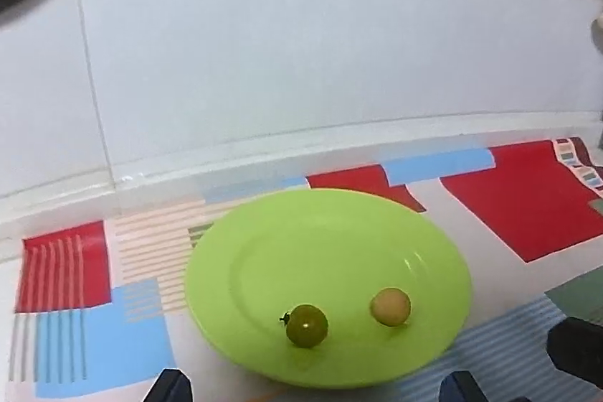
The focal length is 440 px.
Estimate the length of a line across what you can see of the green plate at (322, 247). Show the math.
True size ≈ 21.4 cm
Edge pixels: (186, 288), (470, 288)
Apparent size = 470 - 186 = 284 px
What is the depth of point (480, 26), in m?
0.418
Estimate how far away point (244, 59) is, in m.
0.361
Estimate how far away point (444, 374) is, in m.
0.284
